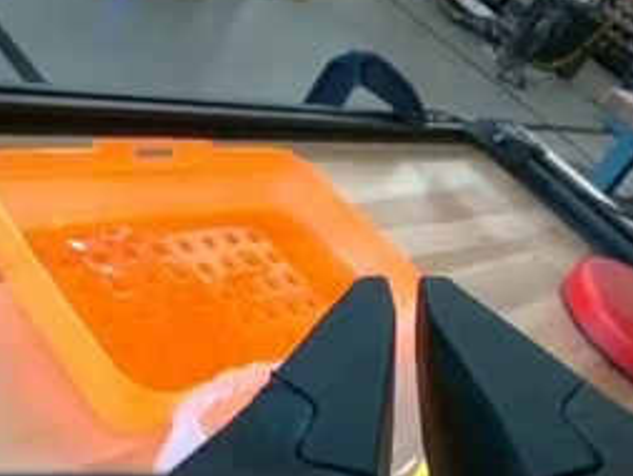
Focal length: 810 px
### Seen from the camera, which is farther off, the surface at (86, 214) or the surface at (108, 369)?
the surface at (86, 214)

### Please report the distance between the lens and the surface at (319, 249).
47.4 centimeters

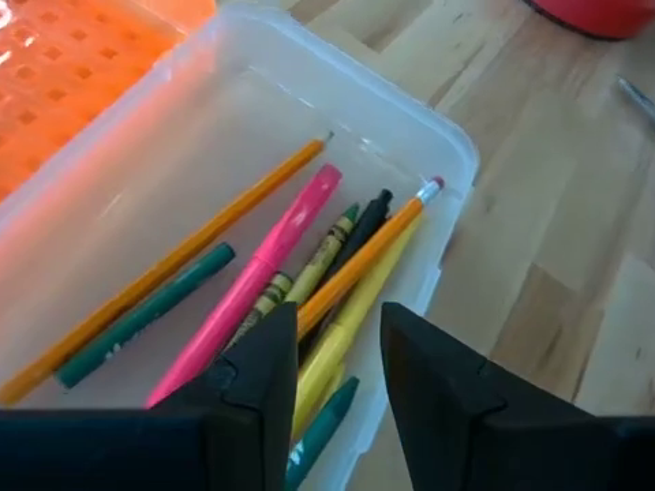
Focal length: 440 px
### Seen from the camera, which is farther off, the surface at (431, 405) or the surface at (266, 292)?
the surface at (266, 292)

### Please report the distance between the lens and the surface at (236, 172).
20.2 centimeters

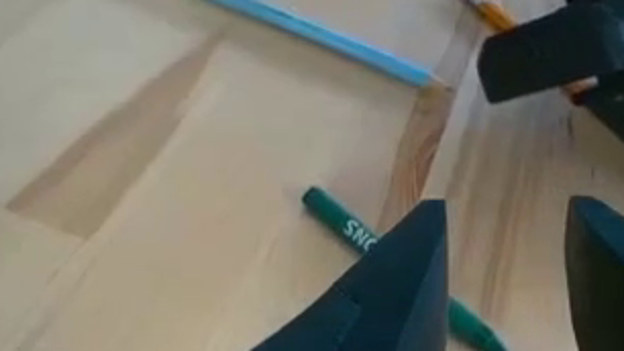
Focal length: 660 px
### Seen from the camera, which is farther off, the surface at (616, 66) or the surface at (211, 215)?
the surface at (211, 215)

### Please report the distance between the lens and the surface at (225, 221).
23.3 centimeters

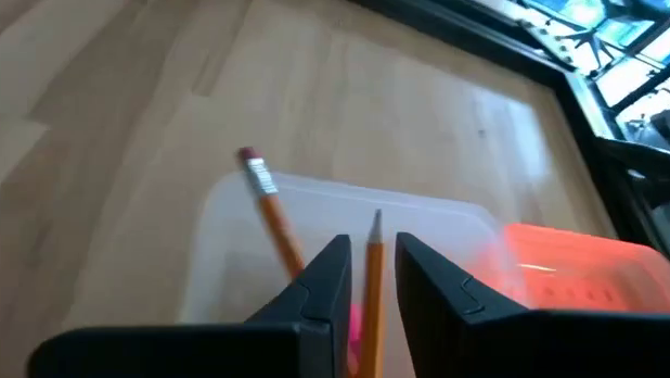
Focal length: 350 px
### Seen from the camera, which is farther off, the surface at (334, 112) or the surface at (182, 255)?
the surface at (334, 112)

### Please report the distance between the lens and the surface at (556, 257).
20.7 centimeters

